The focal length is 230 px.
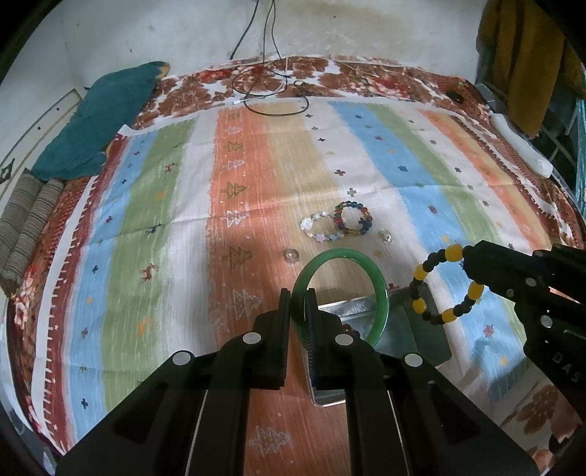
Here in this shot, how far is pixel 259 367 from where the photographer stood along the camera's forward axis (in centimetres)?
6.8

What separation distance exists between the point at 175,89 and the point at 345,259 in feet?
2.79

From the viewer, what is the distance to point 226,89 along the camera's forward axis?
60.1 centimetres

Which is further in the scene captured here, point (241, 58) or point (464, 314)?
point (241, 58)

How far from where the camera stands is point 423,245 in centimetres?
30.7

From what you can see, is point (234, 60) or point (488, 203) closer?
point (488, 203)

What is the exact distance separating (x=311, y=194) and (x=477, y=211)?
35.3 cm

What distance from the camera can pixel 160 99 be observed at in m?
0.59

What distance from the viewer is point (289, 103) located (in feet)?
1.81

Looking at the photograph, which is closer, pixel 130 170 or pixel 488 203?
pixel 488 203

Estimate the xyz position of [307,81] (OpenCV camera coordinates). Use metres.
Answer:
(0.036, -0.561, 0.644)

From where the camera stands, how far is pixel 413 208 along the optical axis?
1.132ft

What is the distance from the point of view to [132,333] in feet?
0.72

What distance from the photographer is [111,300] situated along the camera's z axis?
0.24 m

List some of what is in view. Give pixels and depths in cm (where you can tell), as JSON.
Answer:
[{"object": "green jade bangle", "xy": [379, 289]}, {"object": "open metal jewelry box", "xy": [421, 330], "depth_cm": 22.4}, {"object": "teal cushion", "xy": [99, 121]}, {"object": "pale bead bracelet", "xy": [315, 229]}, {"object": "striped roll", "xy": [26, 223]}, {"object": "multicoloured bead bracelet", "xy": [353, 218]}]

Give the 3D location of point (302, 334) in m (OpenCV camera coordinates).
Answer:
(0.003, 0.051, 0.115)

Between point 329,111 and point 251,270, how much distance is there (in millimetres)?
483

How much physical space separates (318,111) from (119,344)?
0.65 m
